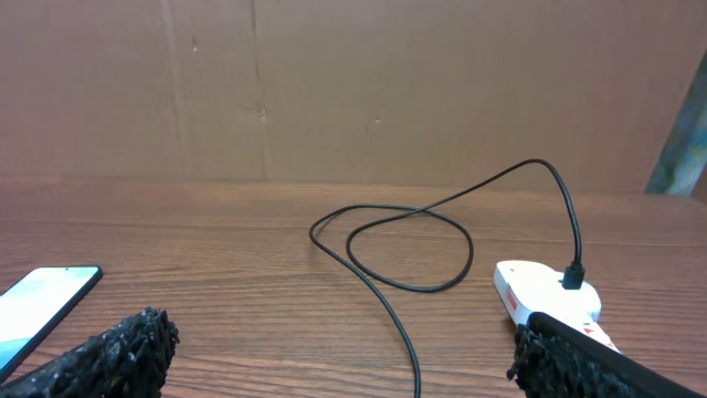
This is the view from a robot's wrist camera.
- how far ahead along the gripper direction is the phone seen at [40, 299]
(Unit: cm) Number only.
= 20.4
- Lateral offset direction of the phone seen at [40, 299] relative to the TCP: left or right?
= left
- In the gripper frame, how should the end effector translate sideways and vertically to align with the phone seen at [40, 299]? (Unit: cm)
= left 30.9, down 16.6
